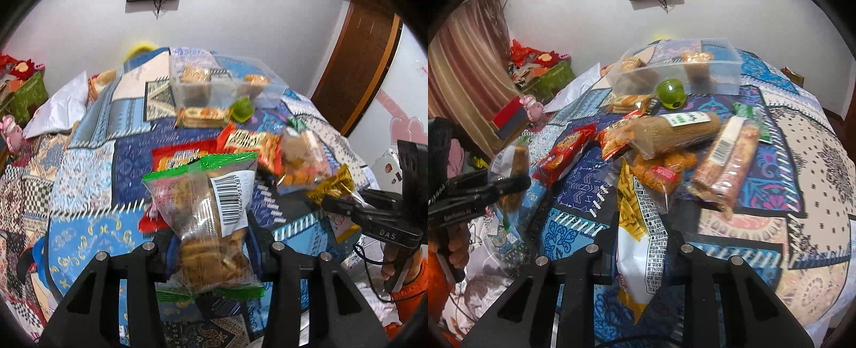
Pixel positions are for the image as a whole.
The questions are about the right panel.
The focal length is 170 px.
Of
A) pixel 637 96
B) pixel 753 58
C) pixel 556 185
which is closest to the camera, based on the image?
pixel 556 185

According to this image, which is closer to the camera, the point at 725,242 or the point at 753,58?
the point at 725,242

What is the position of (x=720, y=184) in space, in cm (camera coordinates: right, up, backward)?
(6.6, -0.6, -12.0)

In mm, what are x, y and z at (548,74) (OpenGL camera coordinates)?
(-826, 962, -1164)

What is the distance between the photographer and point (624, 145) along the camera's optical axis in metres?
0.16

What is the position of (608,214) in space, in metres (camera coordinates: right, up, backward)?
(-0.029, -0.036, -0.160)

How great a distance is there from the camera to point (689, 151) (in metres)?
0.17

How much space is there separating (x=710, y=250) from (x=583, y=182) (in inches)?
6.35

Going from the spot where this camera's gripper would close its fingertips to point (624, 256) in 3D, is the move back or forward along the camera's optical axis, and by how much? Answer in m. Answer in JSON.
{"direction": "back", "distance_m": 0.052}

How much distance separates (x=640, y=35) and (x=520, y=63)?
140.1 centimetres

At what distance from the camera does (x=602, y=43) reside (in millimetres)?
1139

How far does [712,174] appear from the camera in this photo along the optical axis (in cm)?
12.5

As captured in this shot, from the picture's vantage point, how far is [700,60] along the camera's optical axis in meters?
0.21

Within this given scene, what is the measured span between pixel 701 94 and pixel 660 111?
0.297 feet

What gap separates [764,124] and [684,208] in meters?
0.18

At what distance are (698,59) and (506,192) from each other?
0.33 metres

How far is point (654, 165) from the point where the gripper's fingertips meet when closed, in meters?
0.05

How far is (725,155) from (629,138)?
9.1 cm

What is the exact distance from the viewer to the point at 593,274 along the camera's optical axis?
63 millimetres

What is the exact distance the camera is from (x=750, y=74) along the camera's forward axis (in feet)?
0.84

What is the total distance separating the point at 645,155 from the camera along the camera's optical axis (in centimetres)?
14.2

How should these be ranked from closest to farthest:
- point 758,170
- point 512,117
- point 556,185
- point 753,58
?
1. point 758,170
2. point 556,185
3. point 753,58
4. point 512,117

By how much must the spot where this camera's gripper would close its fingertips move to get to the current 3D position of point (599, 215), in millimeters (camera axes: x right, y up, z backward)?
(-40, -3, -33)

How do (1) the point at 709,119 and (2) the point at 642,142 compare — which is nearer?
(2) the point at 642,142

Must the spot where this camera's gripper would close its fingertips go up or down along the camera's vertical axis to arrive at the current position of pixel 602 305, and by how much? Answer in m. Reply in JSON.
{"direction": "down", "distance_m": 0.074}

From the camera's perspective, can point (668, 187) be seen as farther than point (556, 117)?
No

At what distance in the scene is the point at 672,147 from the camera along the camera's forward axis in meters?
0.15
